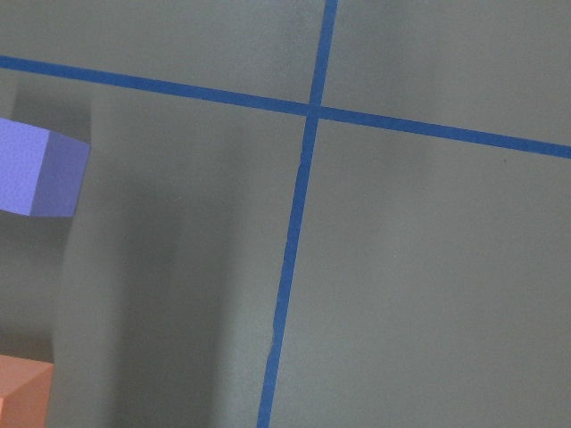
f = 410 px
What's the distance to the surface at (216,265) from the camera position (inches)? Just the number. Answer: 13.4
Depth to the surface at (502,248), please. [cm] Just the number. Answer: 34.2
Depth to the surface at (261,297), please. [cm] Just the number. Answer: 34.0
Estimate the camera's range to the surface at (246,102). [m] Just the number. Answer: 0.339
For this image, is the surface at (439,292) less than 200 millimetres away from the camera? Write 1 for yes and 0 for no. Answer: 0
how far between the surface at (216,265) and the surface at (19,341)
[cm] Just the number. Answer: 17.4
